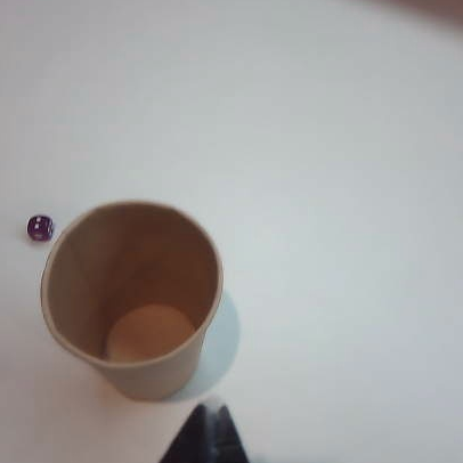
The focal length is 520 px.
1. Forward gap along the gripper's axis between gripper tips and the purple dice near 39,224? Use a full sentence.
Along the tool axis, the purple dice near 39,224 sits beyond the tool tip by 20.0 cm.
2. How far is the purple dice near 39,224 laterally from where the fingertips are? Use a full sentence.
Taken left-right from the claw, the purple dice near 39,224 is located 13.0 cm left.
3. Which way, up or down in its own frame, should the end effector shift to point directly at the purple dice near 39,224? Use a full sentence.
In the tool frame, the vertical direction toward the purple dice near 39,224 is down.
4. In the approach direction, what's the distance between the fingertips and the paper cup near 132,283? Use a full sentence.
Along the gripper's pointing direction, the paper cup near 132,283 lies ahead of the fingertips by 15.1 cm.
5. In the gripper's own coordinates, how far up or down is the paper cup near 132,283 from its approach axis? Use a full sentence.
The gripper's vertical error to the paper cup near 132,283, expressed in its own frame, is 9.9 cm down.
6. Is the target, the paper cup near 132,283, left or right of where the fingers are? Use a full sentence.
To line up with the paper cup near 132,283, the gripper must shift left.
